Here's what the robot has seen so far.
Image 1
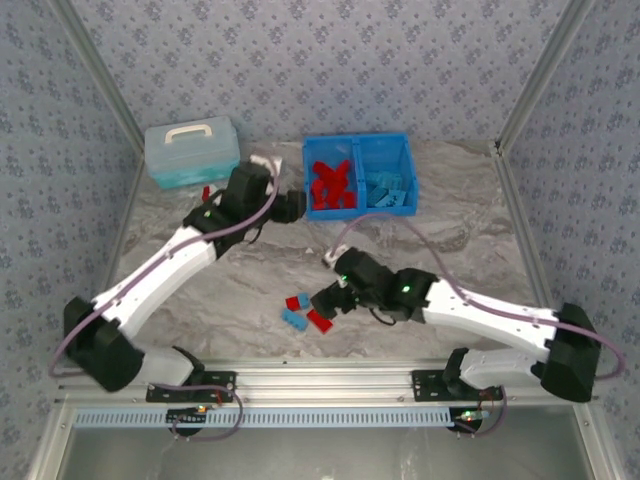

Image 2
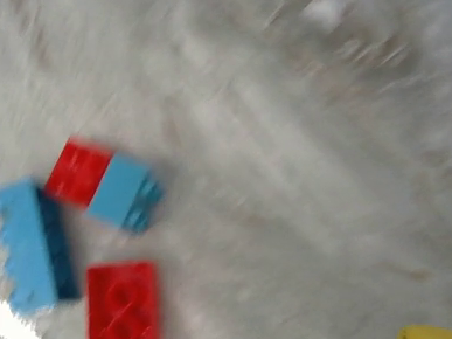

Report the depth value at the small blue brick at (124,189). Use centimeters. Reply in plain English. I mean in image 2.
About 21.9 cm from the camera.
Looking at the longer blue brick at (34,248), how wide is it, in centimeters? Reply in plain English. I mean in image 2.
Approximately 3.4 cm.
